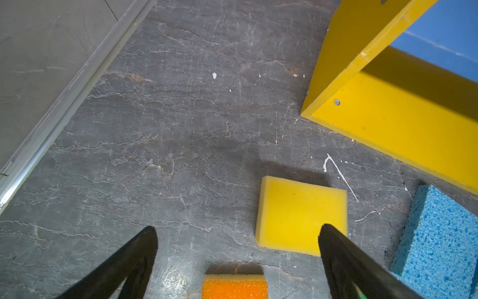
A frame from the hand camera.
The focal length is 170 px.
- What is the projected distance from the fingertips to the orange sponge at <234, 287> along the approach direction in cm? Round it.
- 3 cm
- How far must you still advance to be level with the yellow sponge at <300, 215> in cm? Round it.
- 7 cm
- If the gripper were to line up with the yellow sponge at <300, 215>, would it shift left or right?
- right
- End effector frame, image vertical: up or down toward the orange sponge at <234, 287>?
- down
